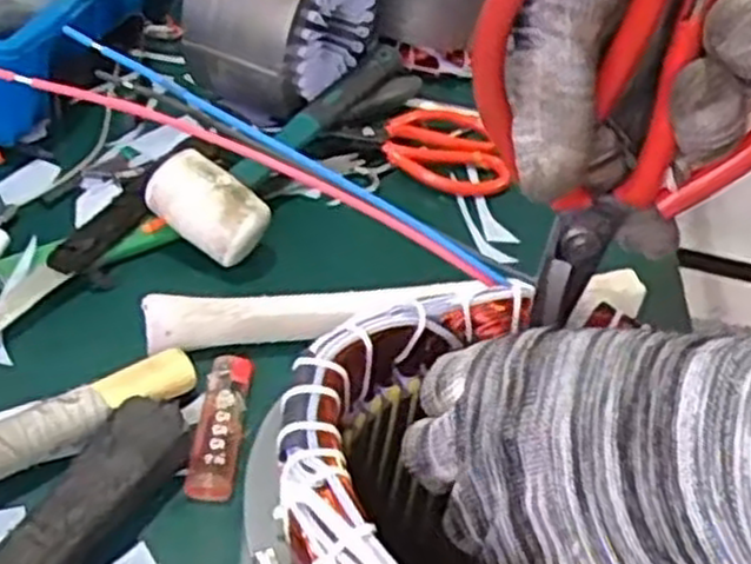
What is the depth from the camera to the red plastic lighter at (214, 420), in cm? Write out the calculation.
Edges: (236, 355), (205, 502)
Real size across the line of sight: about 7.8 cm
Apparent size = sqrt((236 - 205)^2 + (502 - 355)^2) = 150 px
Focal length: about 920 px
Depth = focal length * real size / apparent size = 920 * 7.8 / 150 = 47.8 cm
